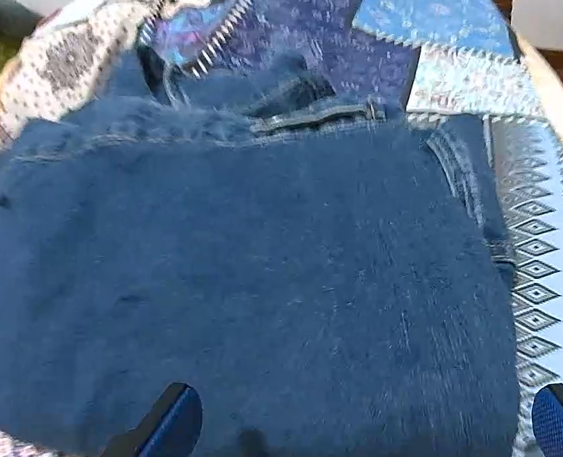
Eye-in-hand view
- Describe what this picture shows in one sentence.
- A blue denim garment lies folded on a colorful patchwork fabric, with the blue and black tips of a gripper at the bottom edge.
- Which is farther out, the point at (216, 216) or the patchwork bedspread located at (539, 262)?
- the point at (216, 216)
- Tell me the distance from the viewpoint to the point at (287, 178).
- 0.225 m
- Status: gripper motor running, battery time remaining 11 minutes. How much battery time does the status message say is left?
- 11 minutes
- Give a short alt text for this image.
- Blue denim on patchwork fabric
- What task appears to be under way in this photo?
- A gripper seems to be folding or handling a denim garment.
